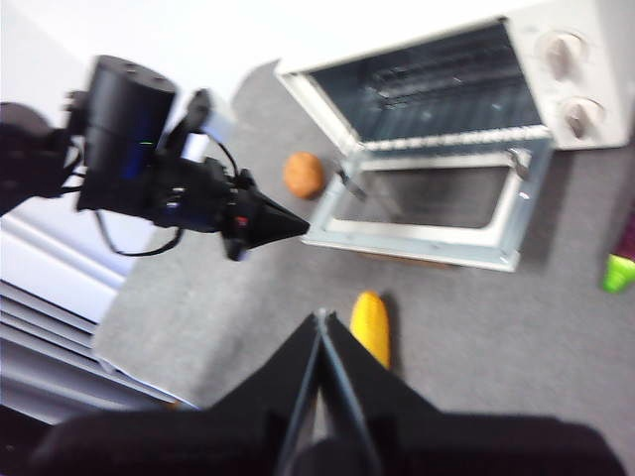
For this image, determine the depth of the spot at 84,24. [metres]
Its depth is about 1.238 m.
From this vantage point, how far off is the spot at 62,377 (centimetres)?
Looks like 146.9 cm.
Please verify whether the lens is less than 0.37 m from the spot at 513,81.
No.
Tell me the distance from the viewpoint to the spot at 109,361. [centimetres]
81.6 cm, roughly.
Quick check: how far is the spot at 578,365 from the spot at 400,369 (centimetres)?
Around 17.0 cm, point to point.
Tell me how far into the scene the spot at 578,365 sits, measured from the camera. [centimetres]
The depth is 38.8 cm.
